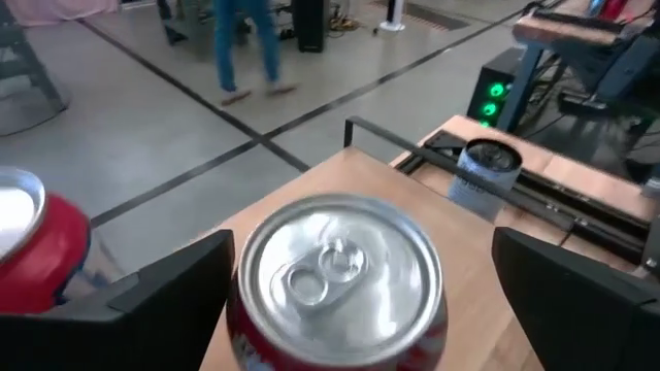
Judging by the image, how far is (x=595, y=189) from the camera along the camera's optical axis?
0.520 m

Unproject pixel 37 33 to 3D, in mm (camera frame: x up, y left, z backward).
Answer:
(1603, 3050, -3427)

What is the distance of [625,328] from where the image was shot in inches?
2.46

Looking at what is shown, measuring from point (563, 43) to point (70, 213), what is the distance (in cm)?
45.8

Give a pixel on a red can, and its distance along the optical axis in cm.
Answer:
(340,278), 9.1 cm

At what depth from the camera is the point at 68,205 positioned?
4.54 inches

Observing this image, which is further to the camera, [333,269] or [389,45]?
[389,45]

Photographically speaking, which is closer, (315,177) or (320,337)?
(320,337)

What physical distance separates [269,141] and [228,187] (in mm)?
465

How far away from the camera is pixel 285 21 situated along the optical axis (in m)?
3.629

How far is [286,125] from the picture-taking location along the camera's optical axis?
89.09 inches

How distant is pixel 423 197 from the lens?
0.947 ft

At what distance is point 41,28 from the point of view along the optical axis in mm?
3538

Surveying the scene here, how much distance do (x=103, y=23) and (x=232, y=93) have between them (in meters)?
2.463

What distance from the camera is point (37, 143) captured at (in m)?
2.036

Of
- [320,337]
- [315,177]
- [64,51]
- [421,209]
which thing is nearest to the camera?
[320,337]

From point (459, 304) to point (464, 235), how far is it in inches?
2.42

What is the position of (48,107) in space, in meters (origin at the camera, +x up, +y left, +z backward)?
(0.567, 1.992, -2.323)
